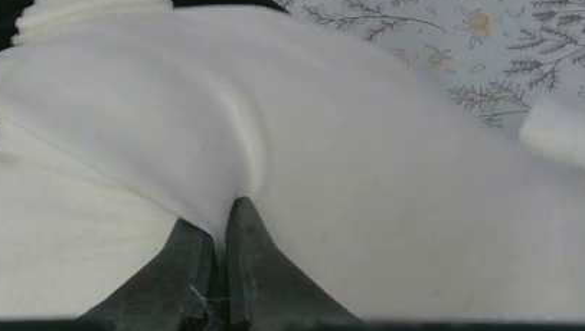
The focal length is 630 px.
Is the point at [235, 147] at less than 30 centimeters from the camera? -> yes
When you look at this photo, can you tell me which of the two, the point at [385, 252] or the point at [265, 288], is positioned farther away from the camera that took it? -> Ranking the point at [385, 252] and the point at [265, 288] by depth, the farther comes out as the point at [385, 252].
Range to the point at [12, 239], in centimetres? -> The distance between the lens and the point at [12, 239] is 16.2 centimeters.
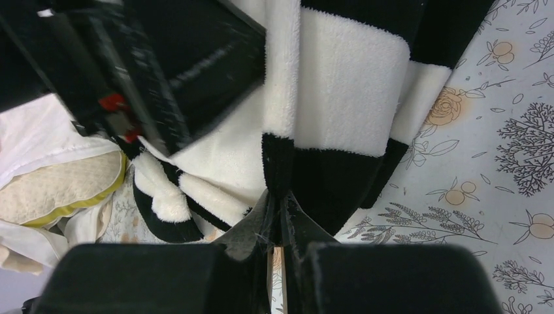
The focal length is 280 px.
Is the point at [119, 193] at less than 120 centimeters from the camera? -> yes
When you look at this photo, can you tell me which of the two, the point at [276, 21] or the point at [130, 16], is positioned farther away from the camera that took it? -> Ranking the point at [276, 21] and the point at [130, 16] by depth, the farther comes out as the point at [276, 21].
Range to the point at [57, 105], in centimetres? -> The distance between the lens and the point at [57, 105] is 55.1 centimeters.
